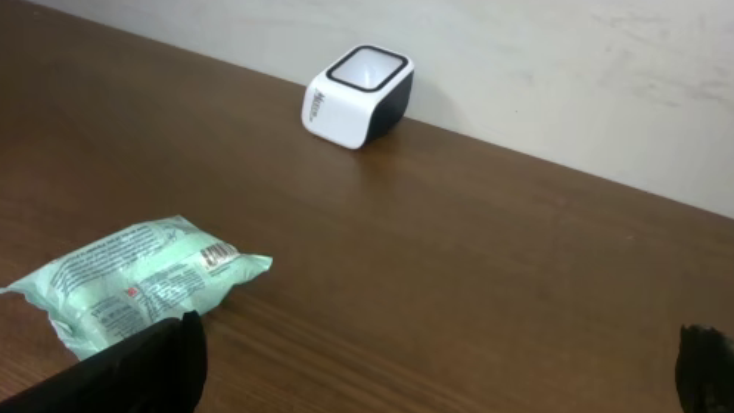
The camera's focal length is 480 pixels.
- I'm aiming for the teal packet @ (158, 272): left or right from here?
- Left
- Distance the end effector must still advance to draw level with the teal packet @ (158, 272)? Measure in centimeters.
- ~15.4 centimetres
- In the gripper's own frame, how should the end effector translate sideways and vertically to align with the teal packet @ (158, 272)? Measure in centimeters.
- Left: 15.9 centimetres, down: 9.5 centimetres
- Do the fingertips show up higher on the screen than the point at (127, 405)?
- Yes
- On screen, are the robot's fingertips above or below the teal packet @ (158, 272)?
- Below
